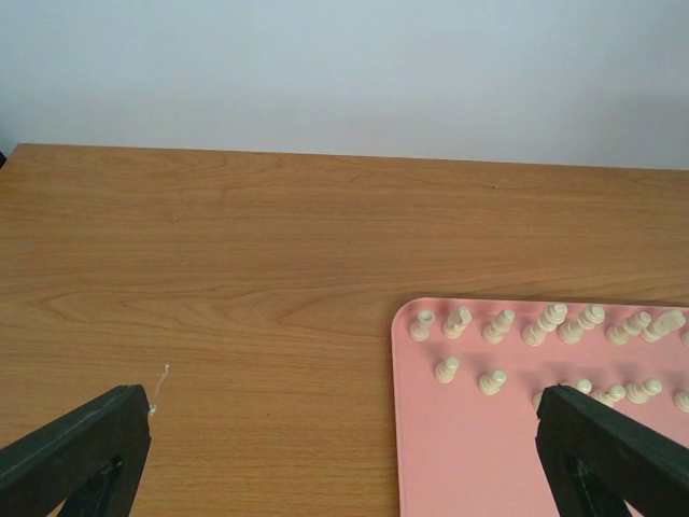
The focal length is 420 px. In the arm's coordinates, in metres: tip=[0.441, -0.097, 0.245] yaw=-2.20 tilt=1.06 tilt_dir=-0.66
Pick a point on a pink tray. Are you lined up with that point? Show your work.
Pink tray: at (467, 457)
Where the gripper would land if lowered vertically: (322, 512)
Gap right in the picture ≈ 0.104 m
Gap up in the picture ≈ 0.035 m
Picture right, in the arm's axes = (cos(yaw), sin(yaw)) = (cos(-2.20), sin(-2.20)) = (-0.589, -0.808)
Picture up, in the arm's axes = (-sin(yaw), cos(yaw)) = (0.808, -0.589)
Move = gap right × picture right + gap up × picture up = 0.104 × (-0.589, -0.808) + 0.035 × (0.808, -0.589) = (-0.033, -0.105) m
Goal = tip + move = (0.441, -0.097) + (-0.033, -0.105) = (0.408, -0.202) m
Length of the move = √((-0.033)² + (-0.105)²) = 0.110 m
Lined up (within 0.02 m)? 0.110 ≥ 0.02, so no
